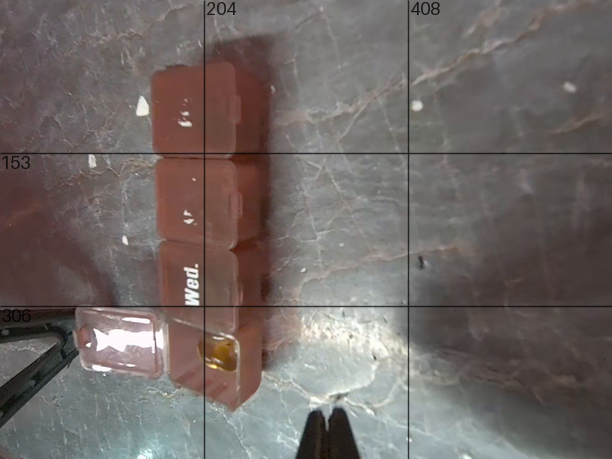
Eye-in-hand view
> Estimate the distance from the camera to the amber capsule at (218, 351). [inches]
5.3
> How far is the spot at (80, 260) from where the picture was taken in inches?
8.5
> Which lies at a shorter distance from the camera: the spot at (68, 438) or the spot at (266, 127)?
spot at (266, 127)
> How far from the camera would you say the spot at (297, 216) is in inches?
5.3
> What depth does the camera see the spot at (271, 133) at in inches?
5.4
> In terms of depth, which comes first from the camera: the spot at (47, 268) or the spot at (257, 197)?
spot at (257, 197)
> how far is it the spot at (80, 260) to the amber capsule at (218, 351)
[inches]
5.0
